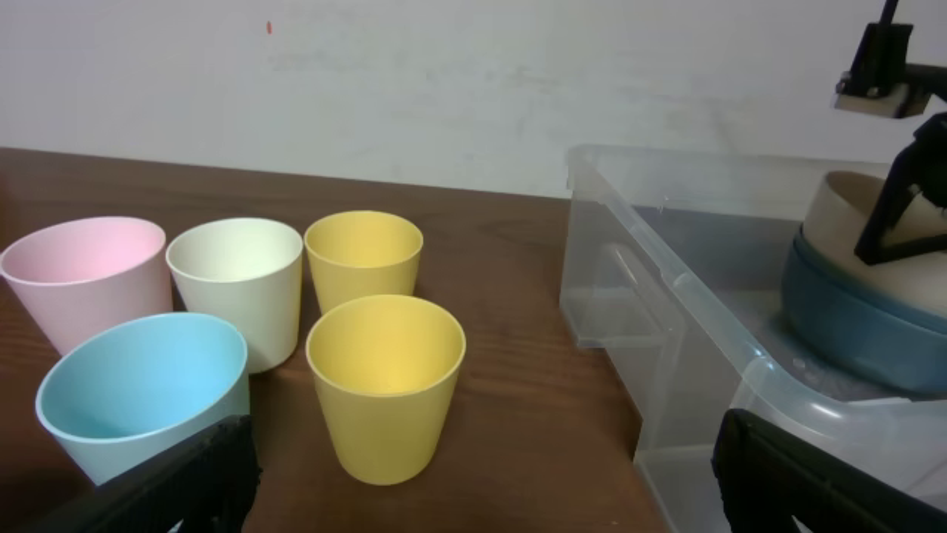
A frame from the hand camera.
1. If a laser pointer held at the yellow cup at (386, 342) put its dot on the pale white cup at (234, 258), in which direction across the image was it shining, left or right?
left
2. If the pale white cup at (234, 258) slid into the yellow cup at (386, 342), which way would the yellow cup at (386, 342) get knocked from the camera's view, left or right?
right
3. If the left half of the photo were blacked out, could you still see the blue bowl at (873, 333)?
yes
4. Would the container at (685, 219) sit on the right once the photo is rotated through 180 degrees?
no
